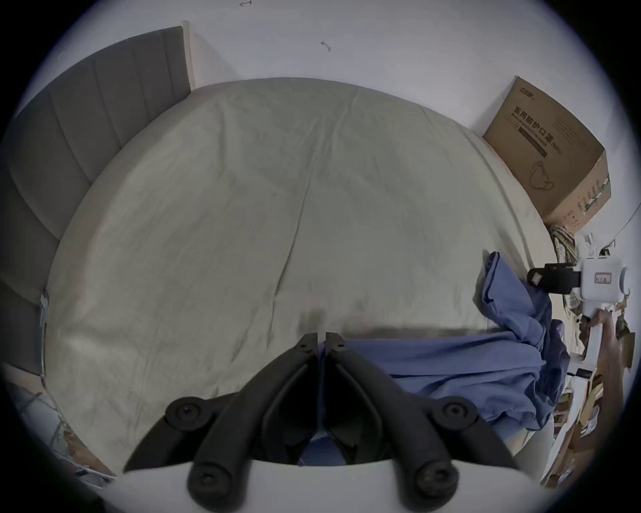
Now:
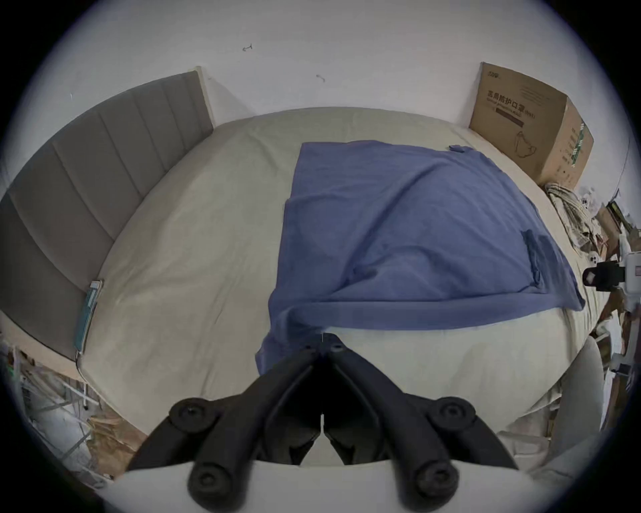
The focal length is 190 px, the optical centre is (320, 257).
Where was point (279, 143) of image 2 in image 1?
[245, 121]
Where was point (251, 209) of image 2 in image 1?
[171, 240]
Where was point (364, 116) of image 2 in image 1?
[367, 98]
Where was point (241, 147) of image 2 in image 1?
[200, 122]
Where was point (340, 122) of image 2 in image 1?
[335, 101]
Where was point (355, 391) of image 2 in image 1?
on the gripper
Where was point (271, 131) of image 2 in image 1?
[245, 102]
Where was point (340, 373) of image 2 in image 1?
on the gripper
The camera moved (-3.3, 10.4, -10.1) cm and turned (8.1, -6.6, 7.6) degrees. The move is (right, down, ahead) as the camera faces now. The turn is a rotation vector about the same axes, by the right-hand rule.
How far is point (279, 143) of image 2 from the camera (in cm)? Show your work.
Match in image 1: (245, 121)
Lens distortion: too large to triangulate
Depth ≈ 45.5 cm
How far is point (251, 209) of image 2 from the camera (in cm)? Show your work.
Match in image 1: (171, 240)
Lens distortion: too large to triangulate
Depth ≈ 28.6 cm
